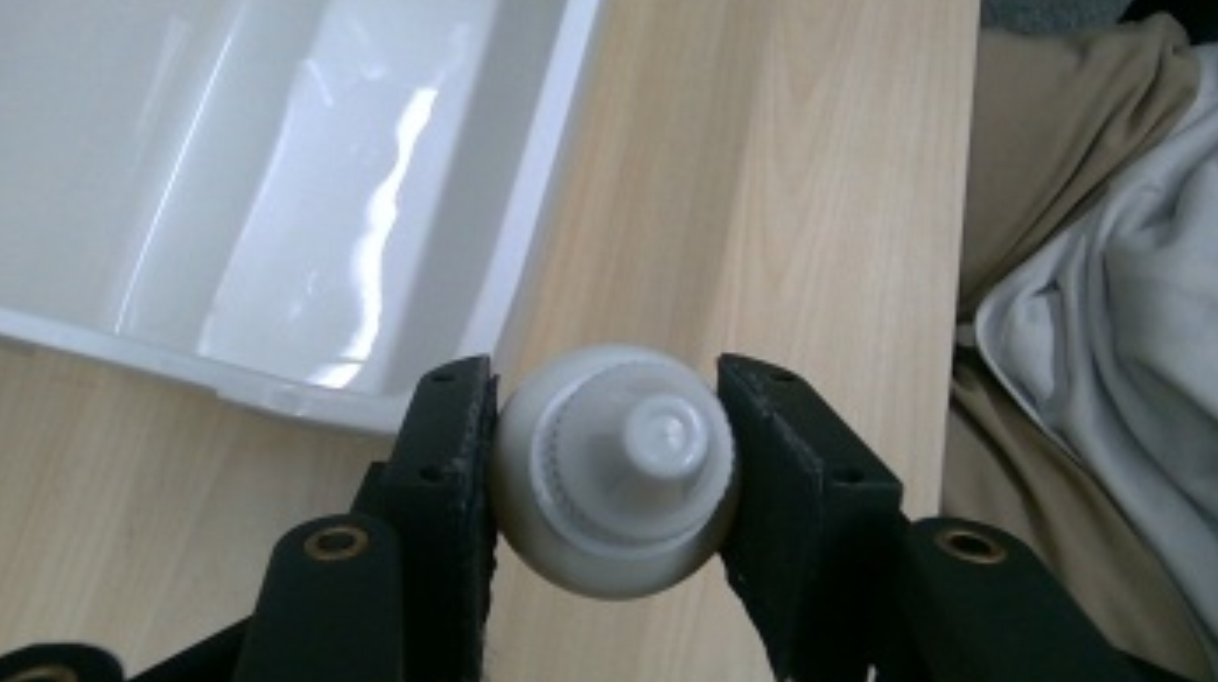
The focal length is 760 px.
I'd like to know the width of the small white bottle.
Maybe 1.1 inches.
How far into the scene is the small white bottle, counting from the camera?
3.2 inches.
